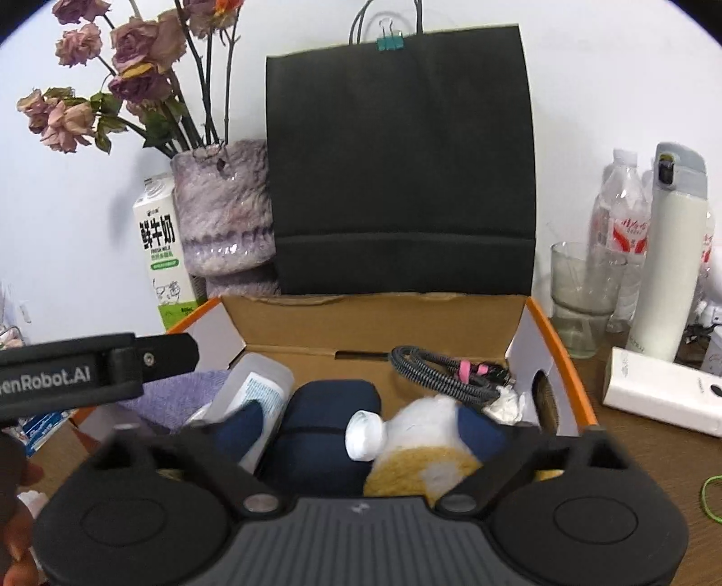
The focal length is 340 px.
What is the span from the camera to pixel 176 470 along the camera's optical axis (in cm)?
6.8

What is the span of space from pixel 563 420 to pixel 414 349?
12.7 centimetres

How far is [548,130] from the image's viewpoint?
305mm

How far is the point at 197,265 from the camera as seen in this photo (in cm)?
34.8

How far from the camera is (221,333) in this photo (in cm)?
35.0

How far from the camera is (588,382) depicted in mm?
270

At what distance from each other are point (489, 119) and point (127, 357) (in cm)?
29.6

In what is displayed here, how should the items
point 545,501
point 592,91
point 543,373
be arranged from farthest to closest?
1. point 592,91
2. point 543,373
3. point 545,501

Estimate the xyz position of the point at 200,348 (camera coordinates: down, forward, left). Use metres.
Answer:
(0.024, 0.316, 0.166)

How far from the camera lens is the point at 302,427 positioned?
217mm

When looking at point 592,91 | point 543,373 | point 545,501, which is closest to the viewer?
point 545,501

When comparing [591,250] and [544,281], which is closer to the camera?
[591,250]

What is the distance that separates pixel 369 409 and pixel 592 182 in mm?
376

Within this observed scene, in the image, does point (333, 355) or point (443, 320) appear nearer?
point (443, 320)

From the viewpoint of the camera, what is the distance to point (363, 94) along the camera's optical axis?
0.258 metres

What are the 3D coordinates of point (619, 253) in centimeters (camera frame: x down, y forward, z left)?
(-8.2, 29.5, -29.4)

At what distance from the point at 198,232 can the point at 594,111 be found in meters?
0.494

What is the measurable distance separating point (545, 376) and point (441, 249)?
14.6cm

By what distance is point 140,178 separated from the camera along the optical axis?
0.465m

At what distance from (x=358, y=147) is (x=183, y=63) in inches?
14.76

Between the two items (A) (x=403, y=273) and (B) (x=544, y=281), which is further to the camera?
(B) (x=544, y=281)

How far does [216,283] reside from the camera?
377 millimetres

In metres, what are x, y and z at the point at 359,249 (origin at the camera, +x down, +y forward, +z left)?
(-0.072, 0.317, 0.003)
